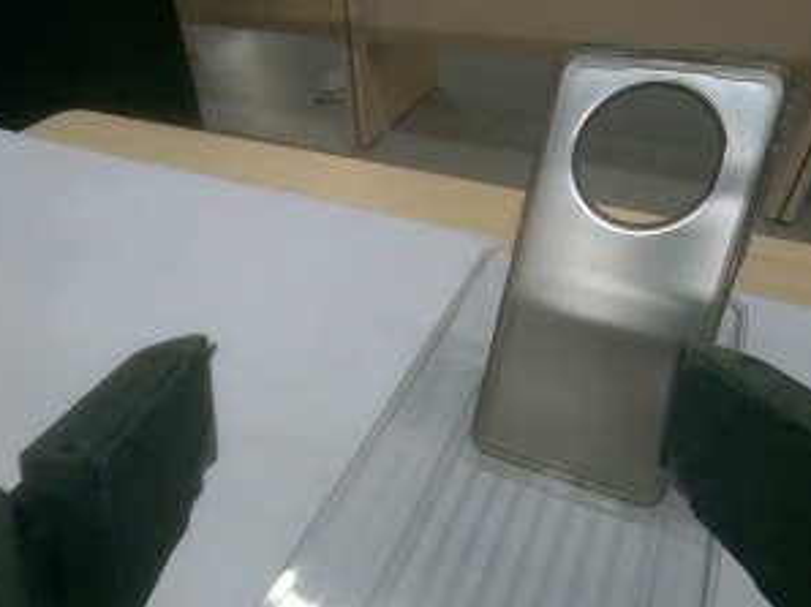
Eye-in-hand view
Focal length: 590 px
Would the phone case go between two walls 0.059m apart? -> No.
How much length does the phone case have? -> 0.166m.
